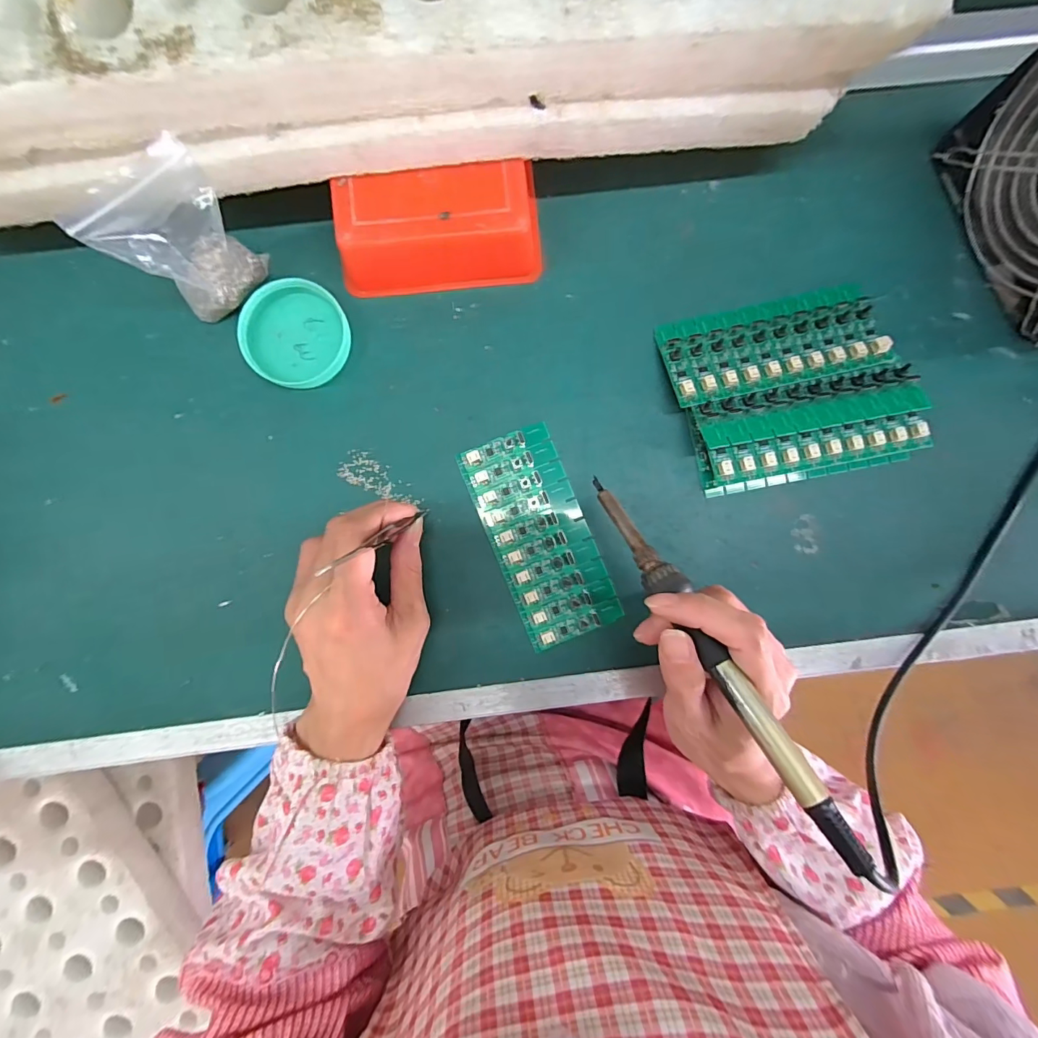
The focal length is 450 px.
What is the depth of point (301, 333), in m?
0.287
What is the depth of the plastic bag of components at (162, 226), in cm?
25.5
